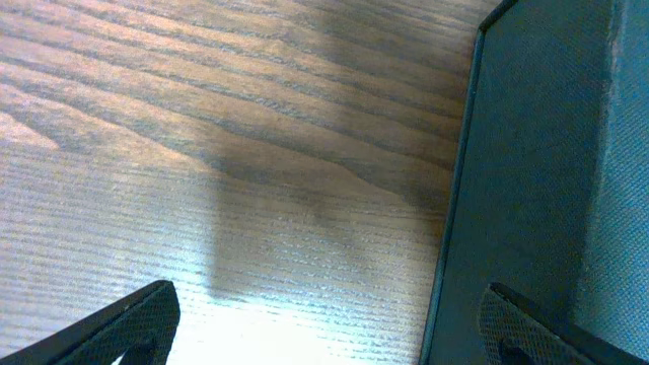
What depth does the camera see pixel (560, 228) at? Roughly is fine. Close to 9 cm.
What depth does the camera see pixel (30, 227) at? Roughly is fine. Close to 14 cm.
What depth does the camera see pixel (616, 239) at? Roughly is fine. Close to 8 cm.
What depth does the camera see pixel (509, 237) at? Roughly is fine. Close to 11 cm.
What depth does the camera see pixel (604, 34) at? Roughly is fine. Close to 9 cm.
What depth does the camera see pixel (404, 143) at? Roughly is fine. Close to 16 cm.
